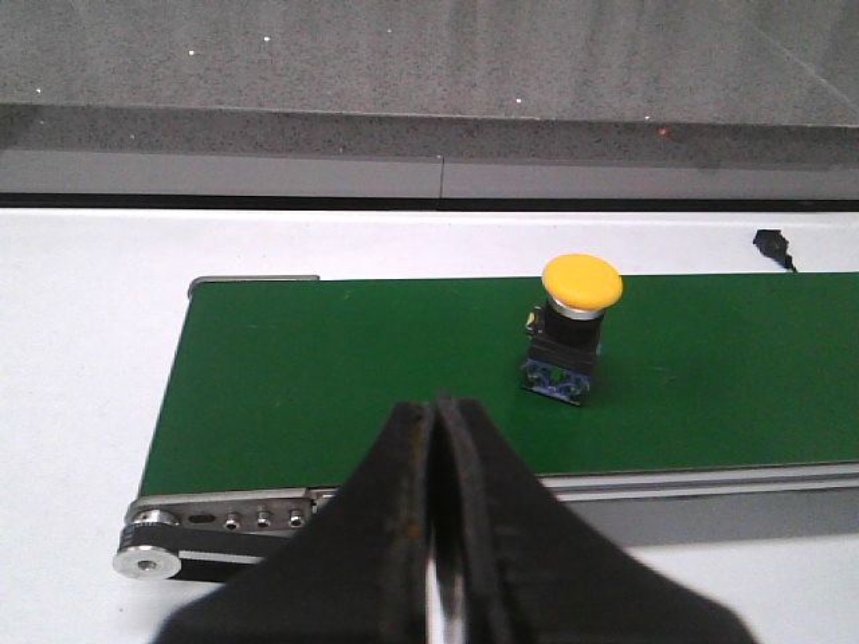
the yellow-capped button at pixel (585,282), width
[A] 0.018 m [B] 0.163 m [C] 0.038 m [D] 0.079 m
C

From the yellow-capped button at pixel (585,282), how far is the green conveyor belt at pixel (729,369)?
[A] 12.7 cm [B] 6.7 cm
A

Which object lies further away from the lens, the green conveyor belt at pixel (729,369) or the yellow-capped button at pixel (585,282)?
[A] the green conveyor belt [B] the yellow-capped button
A

